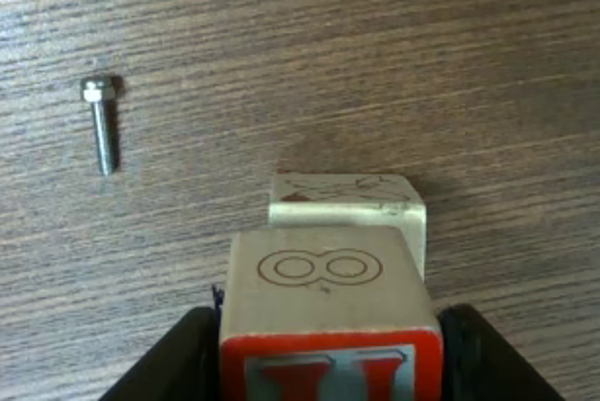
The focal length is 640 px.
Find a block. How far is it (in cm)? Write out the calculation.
Position in the image: (329, 335)
Endpoints: (221, 345), (442, 345)
Span in the image = 442 - 221 = 221 px
Actual span ≈ 2.8 cm
Depth = focal length × actual span / span in the image = 640 × 2.8 / 221 = 8.1 cm
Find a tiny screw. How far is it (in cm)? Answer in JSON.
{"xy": [98, 85], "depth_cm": 14.1}
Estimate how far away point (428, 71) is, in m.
0.15
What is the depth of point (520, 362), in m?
0.07
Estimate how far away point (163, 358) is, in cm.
7.4
